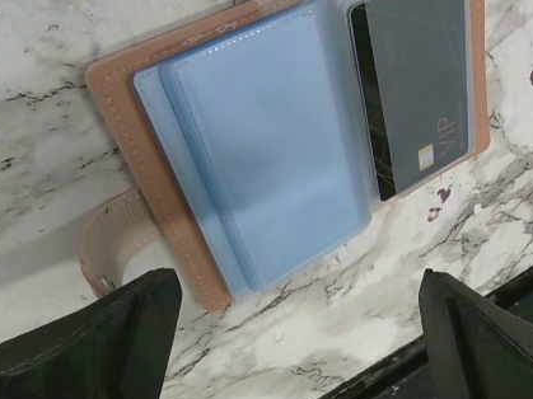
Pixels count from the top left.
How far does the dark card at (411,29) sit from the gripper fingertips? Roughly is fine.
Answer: Around 4 in, I'd say.
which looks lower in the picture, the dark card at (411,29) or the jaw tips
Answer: The jaw tips are lower in the picture.
